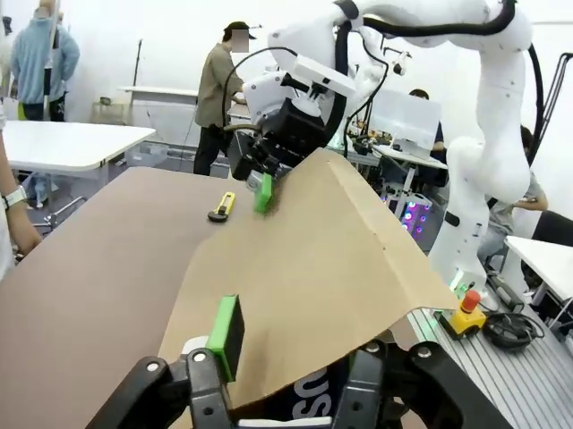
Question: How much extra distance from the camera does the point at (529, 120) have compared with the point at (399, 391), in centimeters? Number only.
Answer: 213.8

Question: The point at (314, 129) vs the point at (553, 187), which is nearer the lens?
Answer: point at (314, 129)

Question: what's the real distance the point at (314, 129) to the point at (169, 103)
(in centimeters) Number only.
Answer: 330.4

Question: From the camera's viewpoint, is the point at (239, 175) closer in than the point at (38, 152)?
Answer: Yep.

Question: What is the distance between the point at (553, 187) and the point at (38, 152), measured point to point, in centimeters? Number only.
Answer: 312.2

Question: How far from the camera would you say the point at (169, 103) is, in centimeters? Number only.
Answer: 317.9

